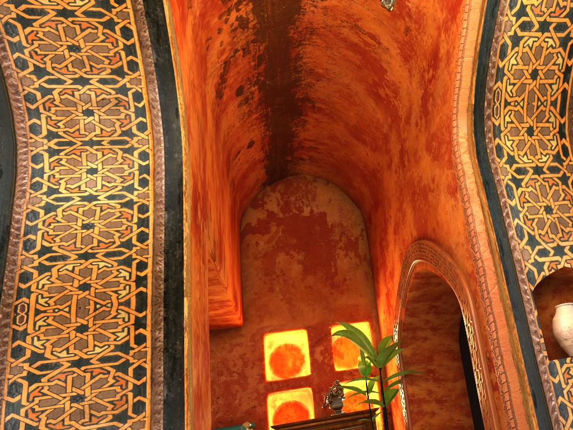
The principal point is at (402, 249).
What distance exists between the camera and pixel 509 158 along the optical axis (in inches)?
152

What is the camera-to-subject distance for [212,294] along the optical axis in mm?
5276

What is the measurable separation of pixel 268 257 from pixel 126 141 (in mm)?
4527

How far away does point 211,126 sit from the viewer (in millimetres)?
4643

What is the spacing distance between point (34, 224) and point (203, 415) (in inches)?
62.6

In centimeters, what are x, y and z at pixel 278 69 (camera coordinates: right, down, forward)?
(-148, -211, 558)

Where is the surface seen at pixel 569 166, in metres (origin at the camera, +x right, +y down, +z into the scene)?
(1.38, -0.69, 3.96)

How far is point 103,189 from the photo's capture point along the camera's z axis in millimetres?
3071

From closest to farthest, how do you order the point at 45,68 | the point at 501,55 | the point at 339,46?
the point at 45,68 → the point at 501,55 → the point at 339,46

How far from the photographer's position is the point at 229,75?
4941 millimetres

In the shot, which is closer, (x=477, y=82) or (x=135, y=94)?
(x=135, y=94)

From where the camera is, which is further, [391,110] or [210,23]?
[391,110]

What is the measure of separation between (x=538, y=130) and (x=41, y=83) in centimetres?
353

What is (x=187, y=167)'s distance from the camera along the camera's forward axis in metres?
3.24

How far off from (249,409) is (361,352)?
1.96m

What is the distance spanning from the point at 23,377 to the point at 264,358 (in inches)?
180

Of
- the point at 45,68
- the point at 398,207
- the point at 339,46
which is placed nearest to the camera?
the point at 45,68

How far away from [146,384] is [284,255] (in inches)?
197

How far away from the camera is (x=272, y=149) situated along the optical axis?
7.09m

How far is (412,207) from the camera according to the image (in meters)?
5.37

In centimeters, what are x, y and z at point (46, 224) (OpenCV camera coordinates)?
(-218, -15, 293)

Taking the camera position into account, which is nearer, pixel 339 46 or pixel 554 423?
pixel 554 423

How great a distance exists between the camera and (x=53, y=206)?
9.75 feet
